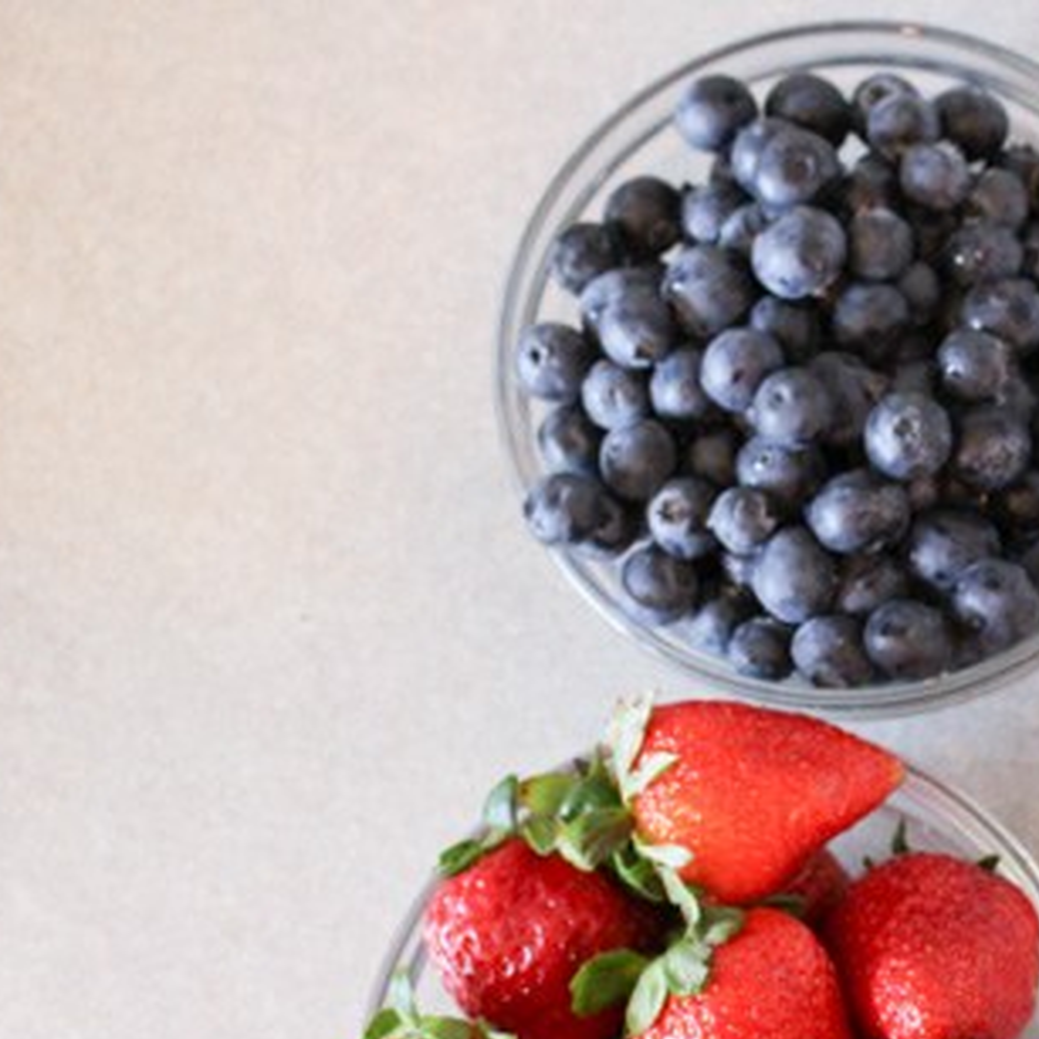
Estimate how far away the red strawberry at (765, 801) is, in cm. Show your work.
Endpoints: (624, 775), (906, 775)
Physical size ≈ 4.0 cm
Size in the image = 906 - 624 = 282 px
Focal length ≈ 3090 px
Distance = focal length × physical size / size in the image = 3090 × 4.0 / 282 = 43.8 cm
